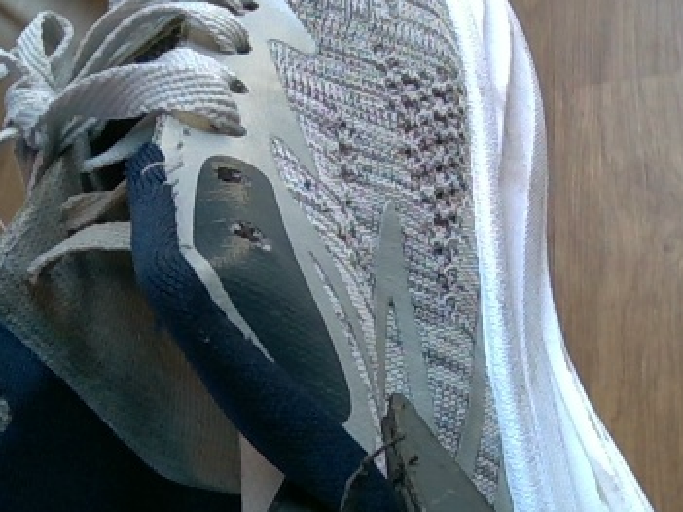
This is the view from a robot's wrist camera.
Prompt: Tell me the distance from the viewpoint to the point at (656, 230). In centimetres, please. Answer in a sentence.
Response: The z-distance from the camera to the point at (656, 230) is 57.6 cm.

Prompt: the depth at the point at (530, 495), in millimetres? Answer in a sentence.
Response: The point at (530, 495) lies at roughly 127 mm from the camera.

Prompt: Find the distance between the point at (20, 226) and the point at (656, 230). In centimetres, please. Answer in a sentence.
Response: The direct distance between the point at (20, 226) and the point at (656, 230) works out to 53.4 cm.

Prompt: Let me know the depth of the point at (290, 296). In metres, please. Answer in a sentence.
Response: Seen from the camera, the point at (290, 296) lies at a depth of 0.090 m.

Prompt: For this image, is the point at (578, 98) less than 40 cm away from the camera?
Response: No

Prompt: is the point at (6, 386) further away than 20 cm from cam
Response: No

